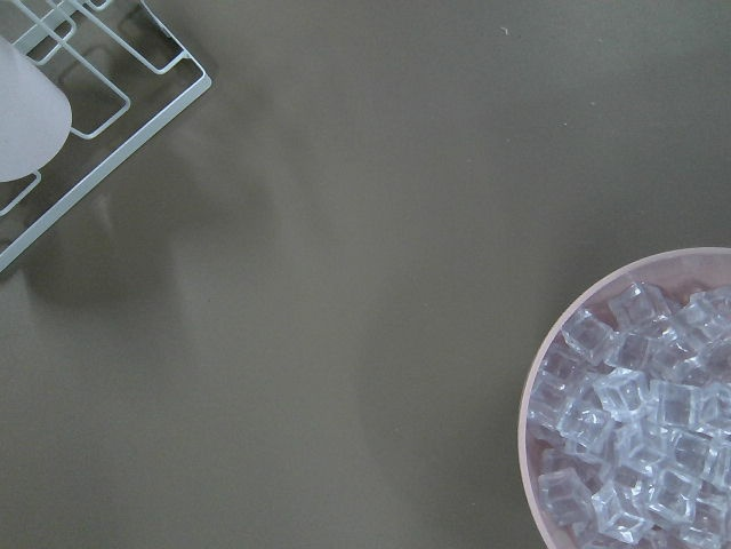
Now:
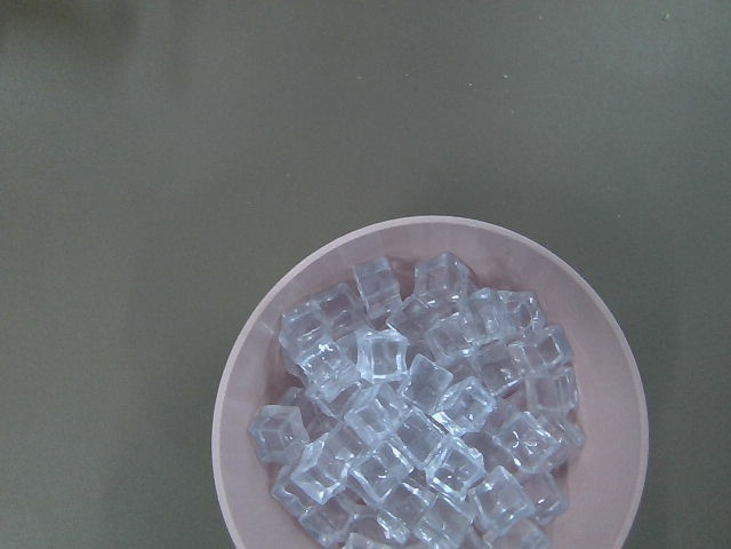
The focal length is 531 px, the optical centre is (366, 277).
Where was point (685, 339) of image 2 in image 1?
out of view
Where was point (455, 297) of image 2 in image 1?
[662, 318]
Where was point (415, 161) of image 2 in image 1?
[546, 210]
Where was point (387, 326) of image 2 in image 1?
[610, 366]
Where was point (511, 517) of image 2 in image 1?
out of view
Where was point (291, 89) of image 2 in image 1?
[416, 197]
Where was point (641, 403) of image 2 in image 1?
out of view
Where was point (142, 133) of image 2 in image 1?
[313, 286]
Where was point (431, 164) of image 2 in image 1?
[560, 206]
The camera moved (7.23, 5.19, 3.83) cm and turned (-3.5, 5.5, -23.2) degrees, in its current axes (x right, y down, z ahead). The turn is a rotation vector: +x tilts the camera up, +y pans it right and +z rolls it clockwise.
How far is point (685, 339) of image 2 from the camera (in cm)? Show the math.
Same point in image 1: out of view, so can't triangulate
Estimated depth: about 34.9 cm
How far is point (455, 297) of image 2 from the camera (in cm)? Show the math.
Same point in image 1: (662, 318)
Lens distortion: small
Without the rotation = (662, 318) rotated by (3.5, -5.5, 23.2) degrees = (566, 383)
Shift in x = 566 - 455 = 111 px
Pixels from centre = 566 - 366 = 200 px
Depth = (focal length * move right - pixels from centre * move ahead) / shift = (531 * 7.23 - 200 * 3.83) / 111 = (3839.13 - 766) / 111 = 3073.13 / 111 = 27.7 cm
